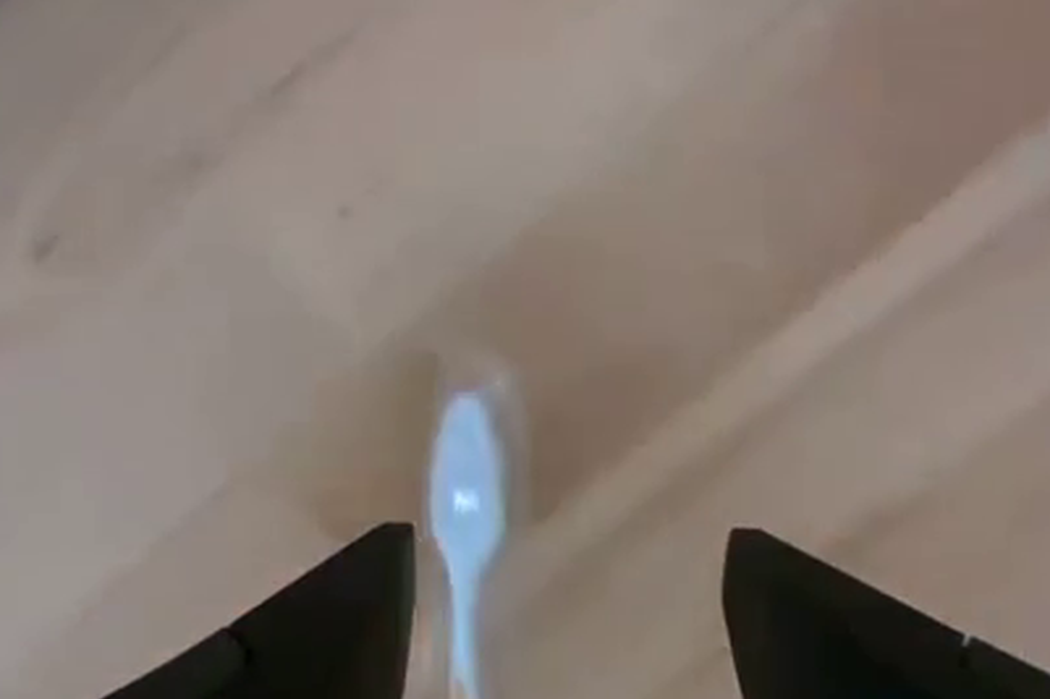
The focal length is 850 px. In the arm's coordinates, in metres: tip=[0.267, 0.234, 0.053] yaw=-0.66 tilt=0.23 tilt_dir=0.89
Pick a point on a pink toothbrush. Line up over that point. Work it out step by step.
Pink toothbrush: pixel (459, 619)
Spot straight below the gripper: (538, 475)
Error right in the image: about -0.016 m
Error up in the image: about -0.029 m
Image right, in the arm's axes = (cos(yaw), sin(yaw)) = (cos(-0.66), sin(-0.66)) = (0.790, -0.613)
Image up, in the arm's axes = (-sin(yaw), cos(yaw)) = (0.613, 0.790)
Move = error right * image right + error up * image up = -0.016 * (0.790, -0.613) + (-0.029) * (0.613, 0.790) = (-0.030, -0.013) m
Goal = tip + move = (0.267, 0.234) + (-0.030, -0.013) = (0.237, 0.221) m
Distance to move = sqrt((-0.030)^2 + (-0.013)^2) = 0.033 m
Lined up before moving (within 0.02 m)? 0.033 >= 0.02, so no
